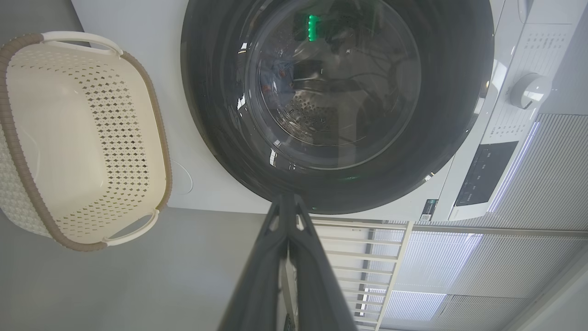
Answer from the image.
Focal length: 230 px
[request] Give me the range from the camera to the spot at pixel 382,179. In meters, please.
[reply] 0.419 m or so.
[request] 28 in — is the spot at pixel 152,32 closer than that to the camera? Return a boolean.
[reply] true
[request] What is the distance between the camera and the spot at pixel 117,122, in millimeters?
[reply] I'd say 428 mm.
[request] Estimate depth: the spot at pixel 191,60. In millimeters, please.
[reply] Looks like 359 mm.
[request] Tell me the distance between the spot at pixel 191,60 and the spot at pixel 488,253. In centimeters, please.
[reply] Roughly 165.3 cm.
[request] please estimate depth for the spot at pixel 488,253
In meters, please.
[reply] About 1.201 m.
